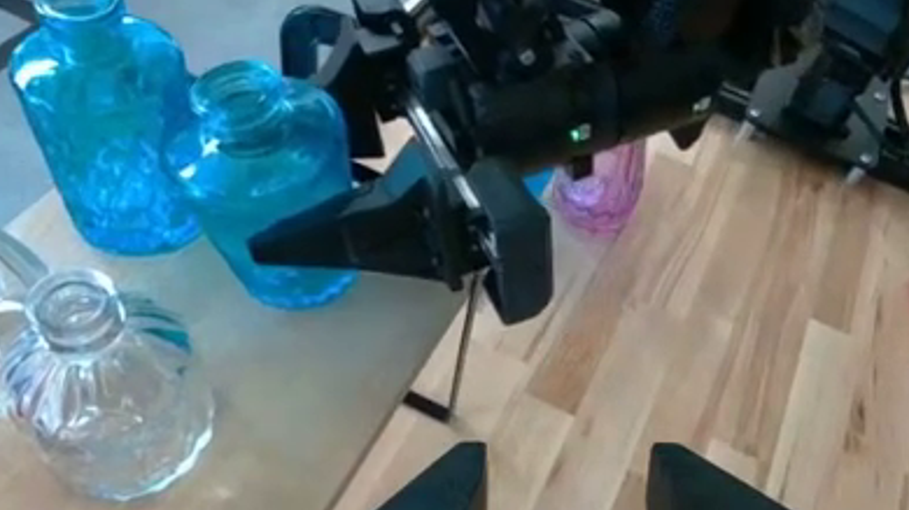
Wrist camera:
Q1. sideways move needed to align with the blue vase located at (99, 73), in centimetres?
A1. Left 16.5 centimeters

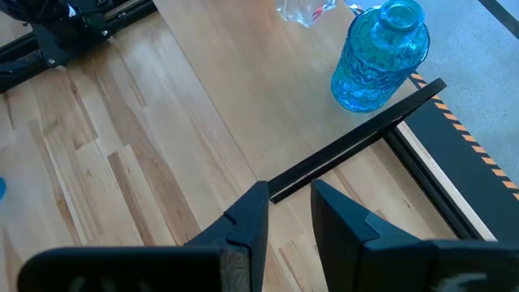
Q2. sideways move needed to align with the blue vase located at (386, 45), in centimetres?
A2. Right 7.8 centimeters

